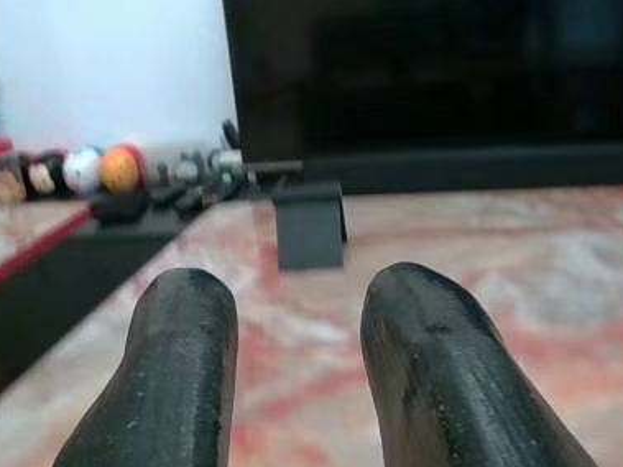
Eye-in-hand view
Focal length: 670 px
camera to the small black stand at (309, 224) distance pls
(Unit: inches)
Estimated at 25.8 in.
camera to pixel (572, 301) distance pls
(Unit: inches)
Estimated at 21.2 in.
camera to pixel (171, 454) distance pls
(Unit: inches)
Estimated at 2.3 in.
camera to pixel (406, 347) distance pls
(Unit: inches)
Estimated at 3.3 in.
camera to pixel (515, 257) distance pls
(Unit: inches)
Estimated at 25.1 in.
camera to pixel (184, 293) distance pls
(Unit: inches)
Estimated at 3.7 in.
